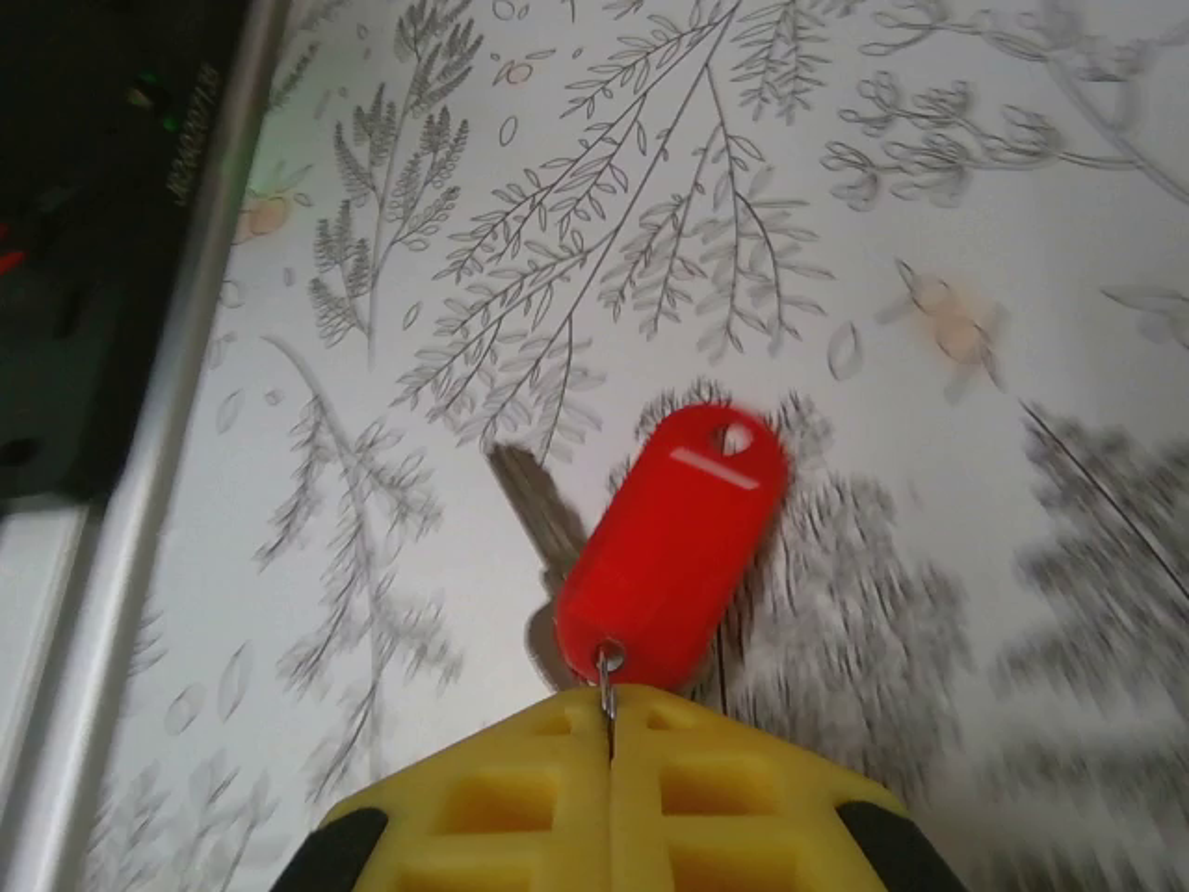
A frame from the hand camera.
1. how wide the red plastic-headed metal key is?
22 millimeters
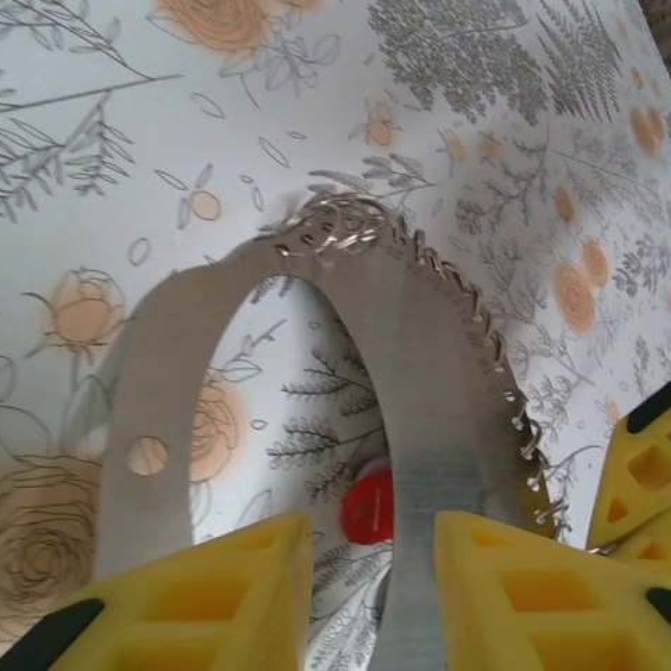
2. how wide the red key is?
15 millimeters
